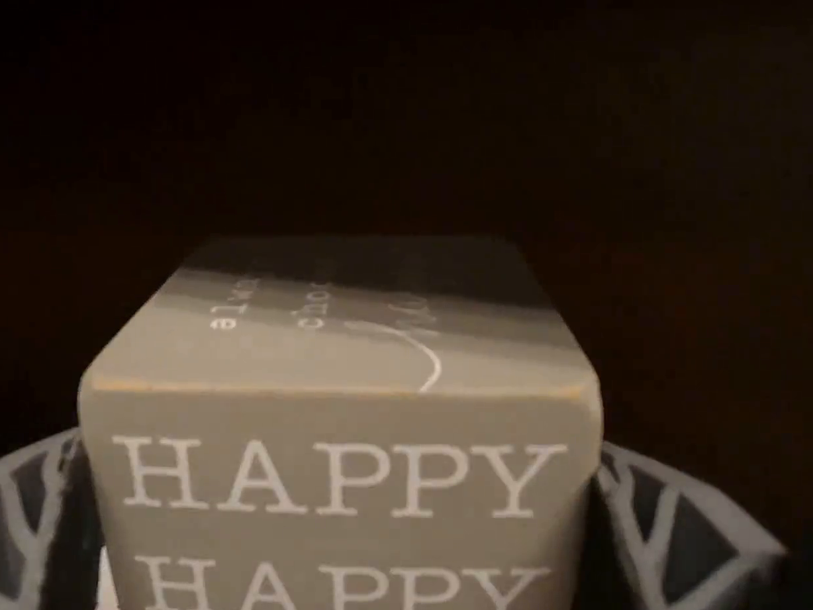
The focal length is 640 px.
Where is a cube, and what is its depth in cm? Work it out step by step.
Location: (343, 436)
Edge pixels: (96, 486), (588, 486)
Size in pixels = 588 - 96 = 492 px
Physical size ≈ 7.2 cm
Depth = focal length × physical size / size in pixels = 640 × 7.2 / 492 = 9.4 cm
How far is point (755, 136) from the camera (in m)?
0.245
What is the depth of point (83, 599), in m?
0.088
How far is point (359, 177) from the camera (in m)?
0.322
